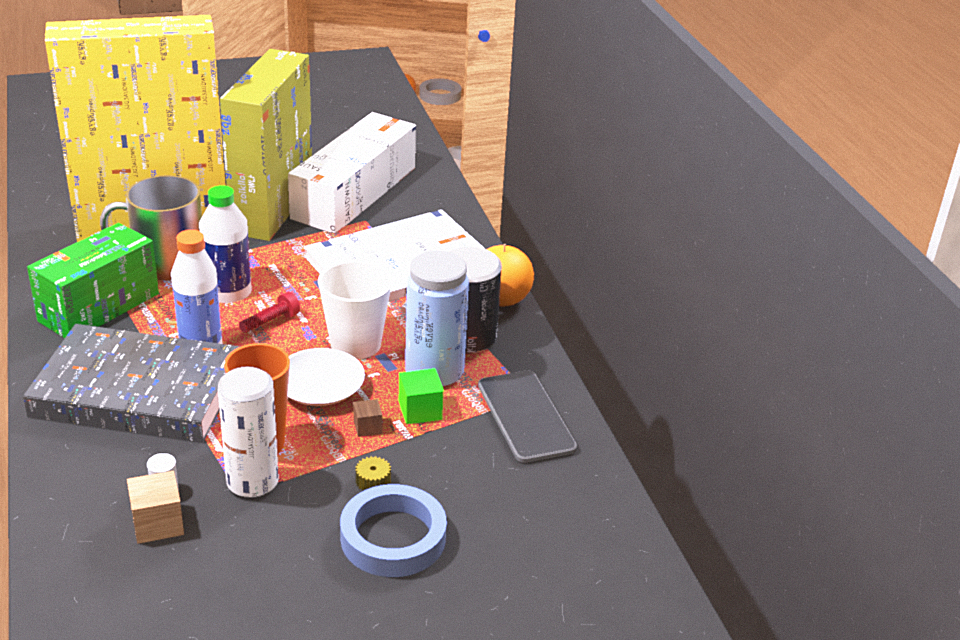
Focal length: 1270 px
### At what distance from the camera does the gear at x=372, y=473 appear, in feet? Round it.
4

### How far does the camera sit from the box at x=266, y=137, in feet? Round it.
5

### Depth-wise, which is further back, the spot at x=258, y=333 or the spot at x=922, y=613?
spot at x=258, y=333

